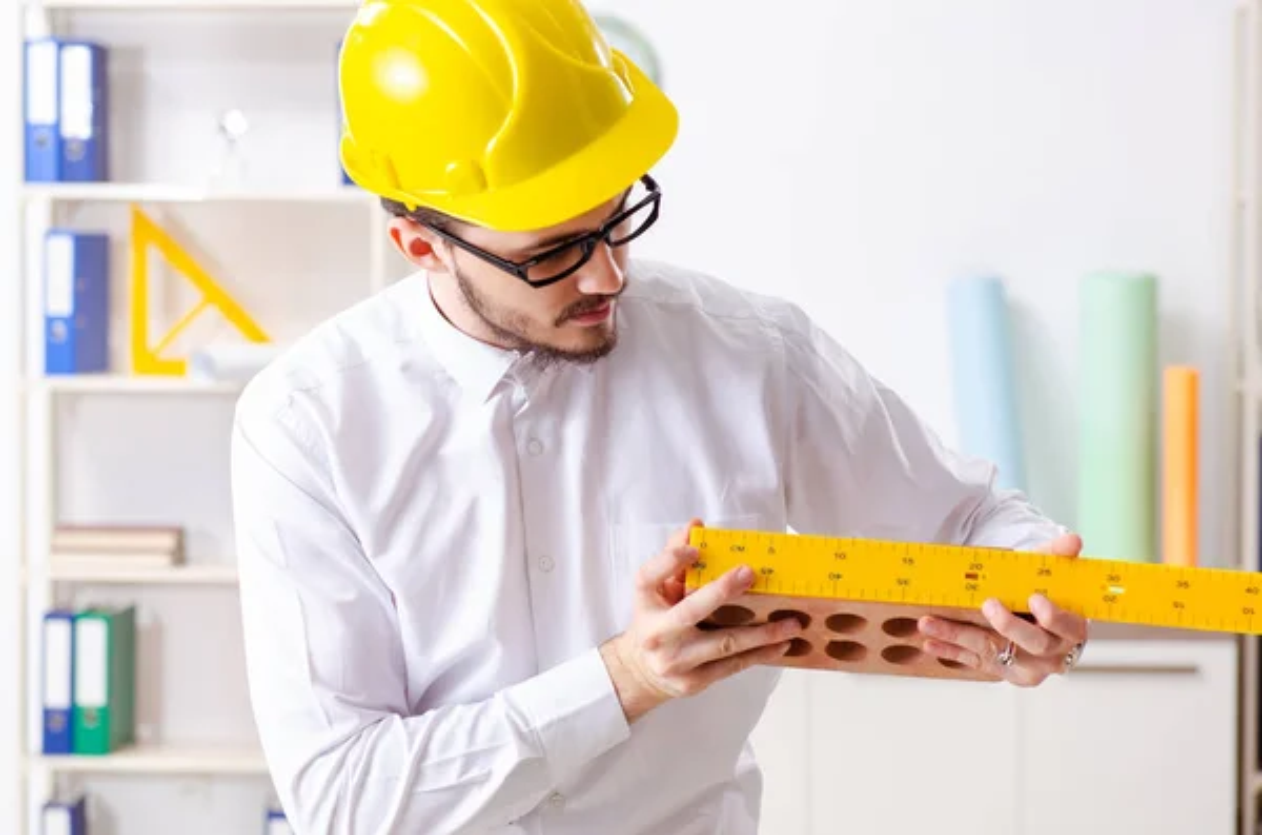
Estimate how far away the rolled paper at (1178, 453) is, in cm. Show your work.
Edge pixels: (1181, 365), (1180, 565)
True size ≈ 40.0 cm
Size in pixels = √((1181 - 1180)² + (565 - 365)²) = 200 px
Focal length ≈ 1670 px
Distance = focal length · true size / size in pixels = 1670 · 40.0 / 200 = 334.0 cm
